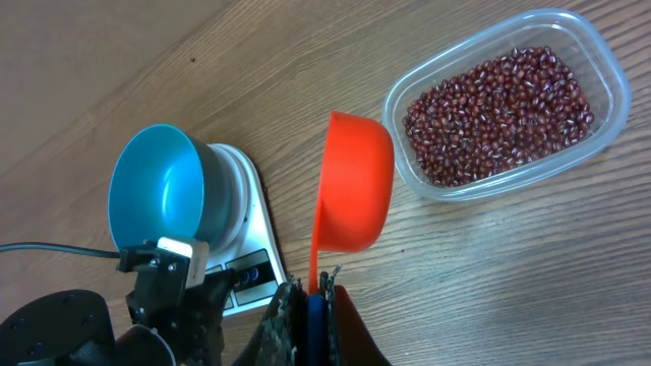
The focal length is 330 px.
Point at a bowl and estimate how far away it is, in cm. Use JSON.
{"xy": [556, 28], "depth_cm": 23.9}
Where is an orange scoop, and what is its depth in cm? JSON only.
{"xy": [353, 198], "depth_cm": 11.0}
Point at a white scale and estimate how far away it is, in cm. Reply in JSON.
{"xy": [245, 249], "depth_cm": 40.0}
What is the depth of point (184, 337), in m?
0.294
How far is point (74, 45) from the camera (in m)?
0.498
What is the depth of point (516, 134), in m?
0.264
